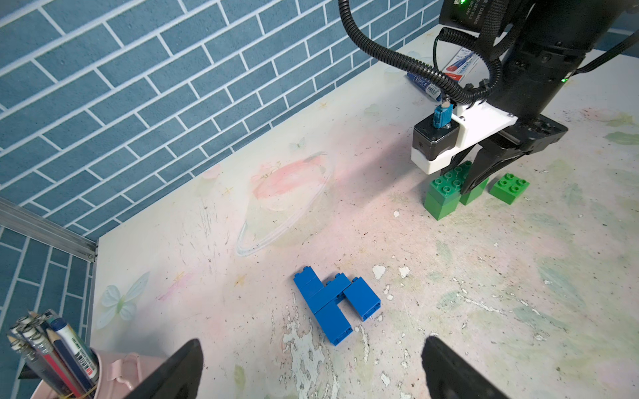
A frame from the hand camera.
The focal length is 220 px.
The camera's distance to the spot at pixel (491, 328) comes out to 10.4 inches.
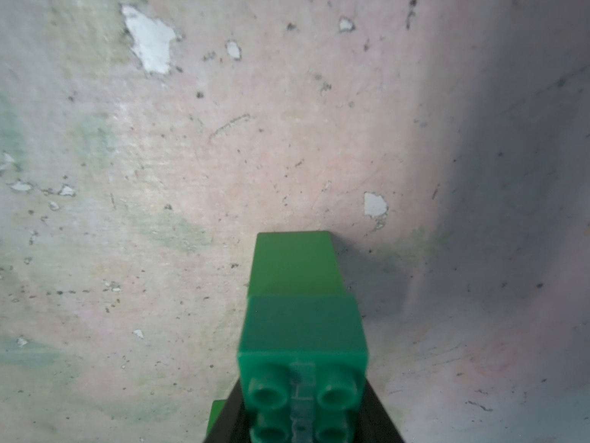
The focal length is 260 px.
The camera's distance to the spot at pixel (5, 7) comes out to 3.0 inches.
